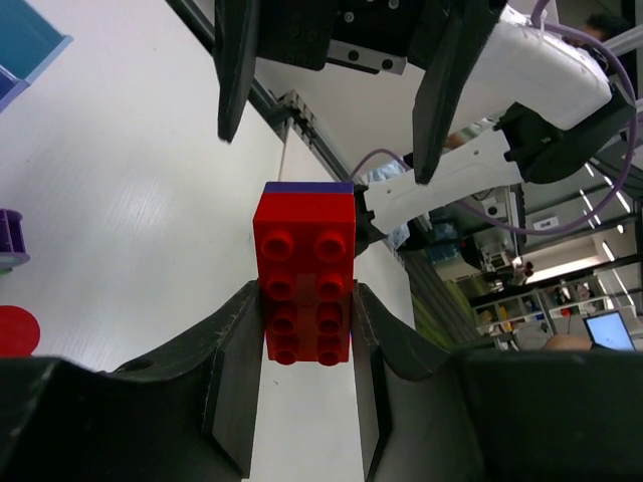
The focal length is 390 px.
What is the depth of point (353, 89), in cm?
88.8
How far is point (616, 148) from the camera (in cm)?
59.4
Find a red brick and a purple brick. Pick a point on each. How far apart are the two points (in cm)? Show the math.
Red brick: at (303, 272), depth ≈ 13.0 cm
Purple brick: at (306, 187), depth ≈ 14.0 cm
Offset across the image ≈ 3.0 cm
Depth offset = 14.0 - 13.0 = 1.0 cm
Total distance = √(offset across the image² + depth offset²) = √(3.0² + 1.0²) = 3.2 cm
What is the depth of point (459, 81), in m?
0.170
